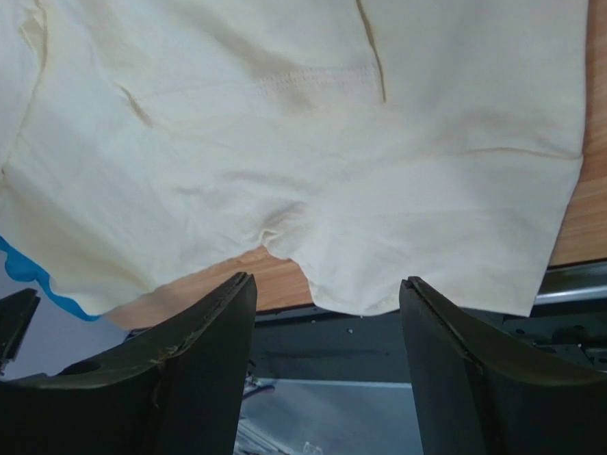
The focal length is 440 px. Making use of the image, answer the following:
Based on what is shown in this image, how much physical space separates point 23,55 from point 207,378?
342 millimetres

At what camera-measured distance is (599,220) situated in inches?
8.90

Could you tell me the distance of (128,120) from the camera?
341mm

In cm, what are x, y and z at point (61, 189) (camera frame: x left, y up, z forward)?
(26.1, 4.1, 48.9)

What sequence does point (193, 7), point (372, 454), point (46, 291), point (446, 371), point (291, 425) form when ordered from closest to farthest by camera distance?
1. point (446, 371)
2. point (193, 7)
3. point (46, 291)
4. point (372, 454)
5. point (291, 425)

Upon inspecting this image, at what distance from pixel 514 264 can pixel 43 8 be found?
0.342 meters

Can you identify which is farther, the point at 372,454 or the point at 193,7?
the point at 372,454

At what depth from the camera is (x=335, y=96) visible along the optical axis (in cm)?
24.1

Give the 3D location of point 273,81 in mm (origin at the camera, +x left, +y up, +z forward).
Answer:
(17, 83, 252)

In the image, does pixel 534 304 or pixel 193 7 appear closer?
pixel 193 7

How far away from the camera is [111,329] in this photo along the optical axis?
3.061 feet

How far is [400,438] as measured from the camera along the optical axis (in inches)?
24.90

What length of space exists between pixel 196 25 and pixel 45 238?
0.426 metres

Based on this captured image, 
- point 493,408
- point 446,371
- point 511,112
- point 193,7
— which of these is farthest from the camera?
point 193,7

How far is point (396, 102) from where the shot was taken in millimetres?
227

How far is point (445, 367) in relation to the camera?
0.087 m

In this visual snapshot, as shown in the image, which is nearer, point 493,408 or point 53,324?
point 493,408

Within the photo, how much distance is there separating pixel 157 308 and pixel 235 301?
23.51 inches

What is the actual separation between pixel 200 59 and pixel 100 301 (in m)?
0.449

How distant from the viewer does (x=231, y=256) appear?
441mm

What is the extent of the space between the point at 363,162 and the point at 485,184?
0.238 ft

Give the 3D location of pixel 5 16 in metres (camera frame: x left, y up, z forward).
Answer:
(0.203, 0.145, 0.309)

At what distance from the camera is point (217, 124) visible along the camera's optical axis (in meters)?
0.300
